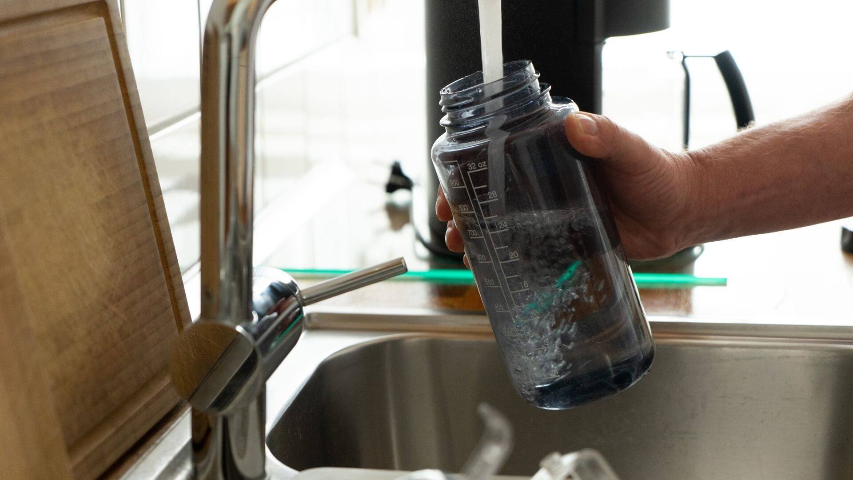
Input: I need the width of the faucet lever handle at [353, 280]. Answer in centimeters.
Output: 0.9 cm
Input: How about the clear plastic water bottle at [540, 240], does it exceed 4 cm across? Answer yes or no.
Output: yes
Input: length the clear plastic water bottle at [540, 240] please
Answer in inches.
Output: 7.7 in
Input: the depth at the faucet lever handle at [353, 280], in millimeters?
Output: 737 mm
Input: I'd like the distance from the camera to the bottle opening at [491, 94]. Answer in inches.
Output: 27.8 in
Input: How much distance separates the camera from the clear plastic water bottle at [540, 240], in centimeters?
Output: 70.9 cm
